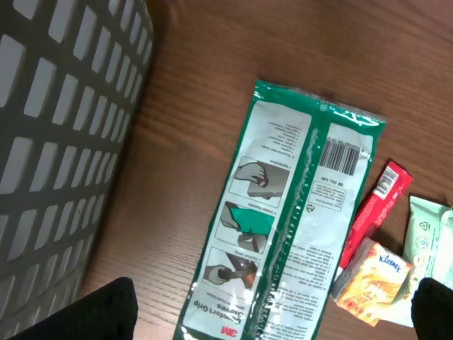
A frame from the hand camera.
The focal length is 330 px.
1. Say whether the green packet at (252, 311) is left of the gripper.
Yes.
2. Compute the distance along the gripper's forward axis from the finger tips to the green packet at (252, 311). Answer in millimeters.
159 mm.
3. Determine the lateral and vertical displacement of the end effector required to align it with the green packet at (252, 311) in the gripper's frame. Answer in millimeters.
Left by 21 mm / down by 184 mm.
